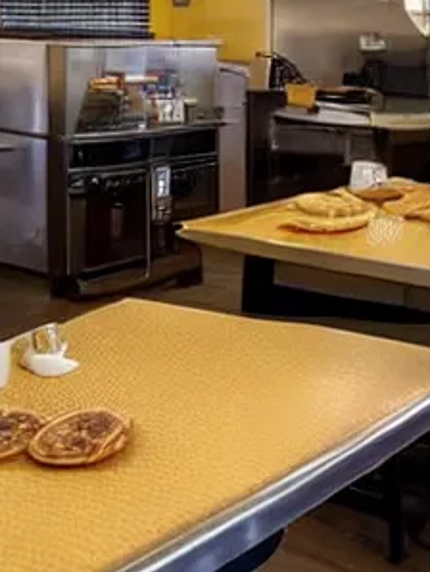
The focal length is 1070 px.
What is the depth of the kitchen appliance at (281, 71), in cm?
786.7
